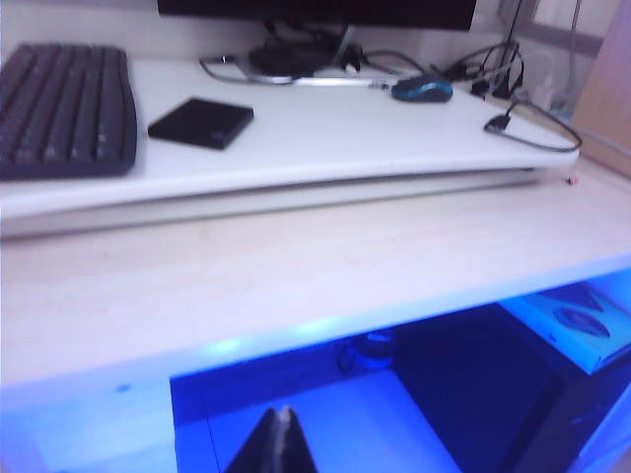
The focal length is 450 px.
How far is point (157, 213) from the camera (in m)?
0.417
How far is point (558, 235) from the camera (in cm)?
51.5
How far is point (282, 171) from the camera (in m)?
0.442
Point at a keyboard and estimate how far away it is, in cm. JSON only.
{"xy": [66, 101], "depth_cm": 46.2}
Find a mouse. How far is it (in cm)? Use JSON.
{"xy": [426, 88], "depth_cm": 68.4}
